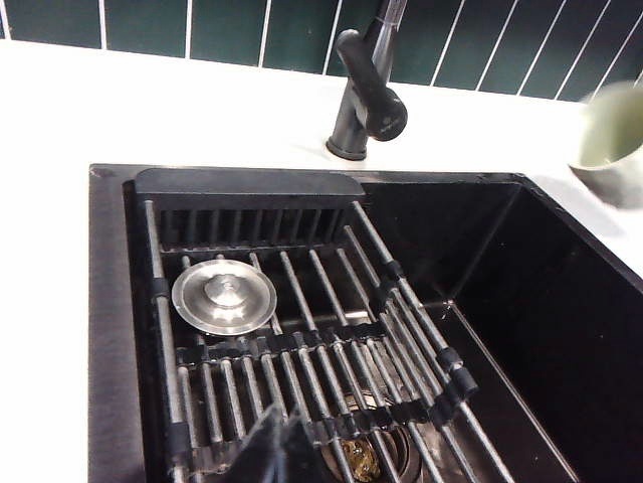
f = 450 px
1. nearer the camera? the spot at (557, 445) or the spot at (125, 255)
The spot at (125, 255) is closest.
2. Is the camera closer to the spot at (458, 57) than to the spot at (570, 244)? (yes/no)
No
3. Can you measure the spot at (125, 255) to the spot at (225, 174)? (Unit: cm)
roughly 13.2 cm
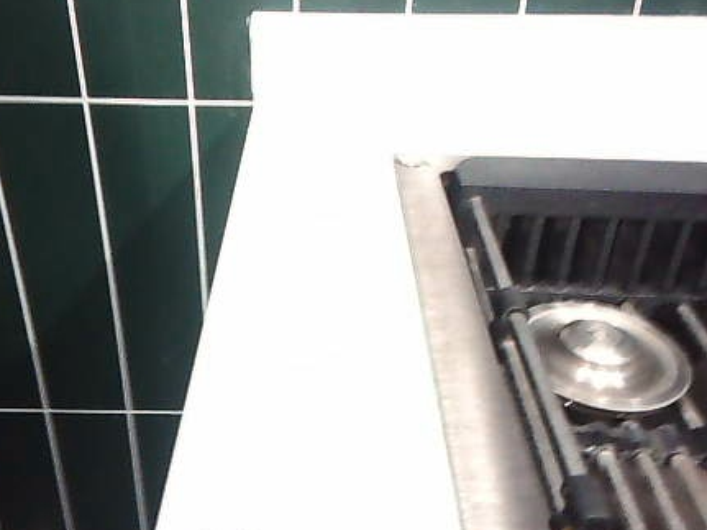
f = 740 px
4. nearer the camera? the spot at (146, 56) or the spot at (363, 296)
The spot at (363, 296) is closest.
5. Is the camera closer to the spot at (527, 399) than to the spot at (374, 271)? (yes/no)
Yes
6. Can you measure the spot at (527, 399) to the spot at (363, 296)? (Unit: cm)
roughly 7.7 cm
